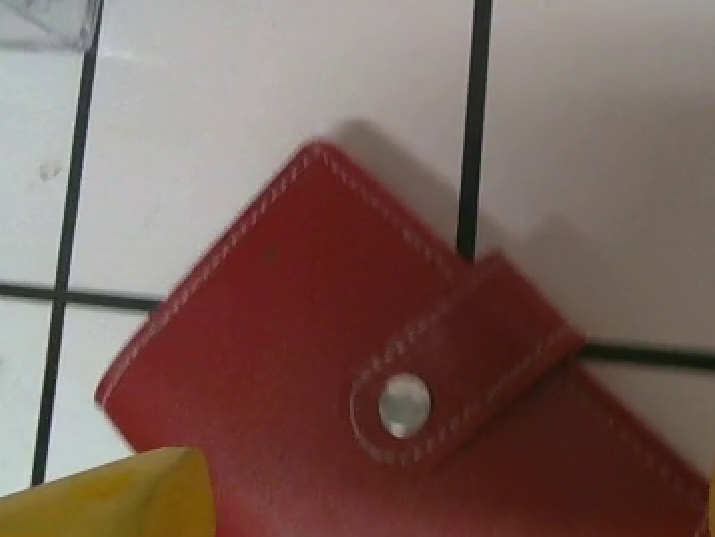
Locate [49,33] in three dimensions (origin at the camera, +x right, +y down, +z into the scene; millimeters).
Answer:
(-78, -60, 204)

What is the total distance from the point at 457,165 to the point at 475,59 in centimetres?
2.2

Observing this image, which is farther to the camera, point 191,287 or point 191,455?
point 191,287

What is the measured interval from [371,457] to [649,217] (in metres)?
0.067

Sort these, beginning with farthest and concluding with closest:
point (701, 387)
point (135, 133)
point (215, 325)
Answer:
point (135, 133)
point (215, 325)
point (701, 387)

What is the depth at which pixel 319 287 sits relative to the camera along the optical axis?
0.154 meters

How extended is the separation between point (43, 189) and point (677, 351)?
15.2cm

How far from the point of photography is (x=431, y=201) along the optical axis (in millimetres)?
160

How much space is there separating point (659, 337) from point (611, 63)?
2.07 inches

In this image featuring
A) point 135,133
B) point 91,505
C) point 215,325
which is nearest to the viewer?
point 91,505

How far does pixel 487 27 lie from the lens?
0.512ft

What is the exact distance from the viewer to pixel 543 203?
0.150 meters

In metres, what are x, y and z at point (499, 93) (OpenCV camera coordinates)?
(0.029, -0.035, 0.155)

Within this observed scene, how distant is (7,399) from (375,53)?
12.2 cm

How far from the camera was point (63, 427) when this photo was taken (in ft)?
0.642

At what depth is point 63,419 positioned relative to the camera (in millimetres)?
196

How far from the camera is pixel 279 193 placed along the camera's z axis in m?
0.160

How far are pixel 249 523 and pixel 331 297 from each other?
0.045m

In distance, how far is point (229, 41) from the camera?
0.596ft

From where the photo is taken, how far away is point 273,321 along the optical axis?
15.7 cm

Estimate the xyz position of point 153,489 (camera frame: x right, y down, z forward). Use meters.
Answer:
(-0.020, 0.022, 0.084)

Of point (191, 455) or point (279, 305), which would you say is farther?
point (279, 305)
